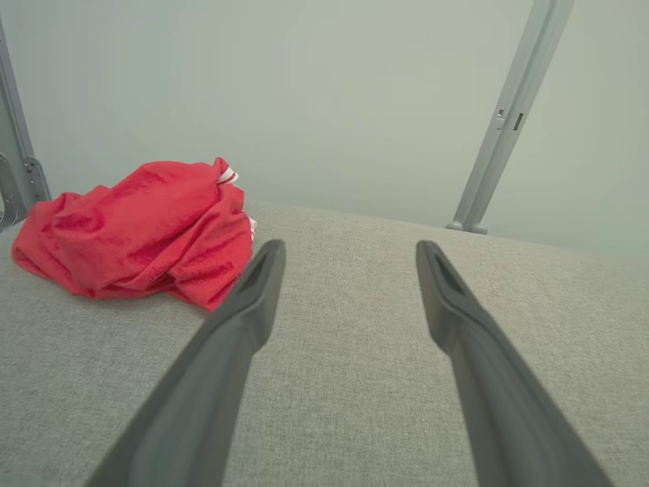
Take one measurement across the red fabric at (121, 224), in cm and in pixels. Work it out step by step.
Real size ≈ 19.7 cm
Endpoints: (28, 215), (251, 237)
Size in pixels = √((251 − 28)² + (237 − 215)²) = 224 px
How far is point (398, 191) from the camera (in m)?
0.74
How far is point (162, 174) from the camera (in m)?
0.28
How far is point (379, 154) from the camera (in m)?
0.70
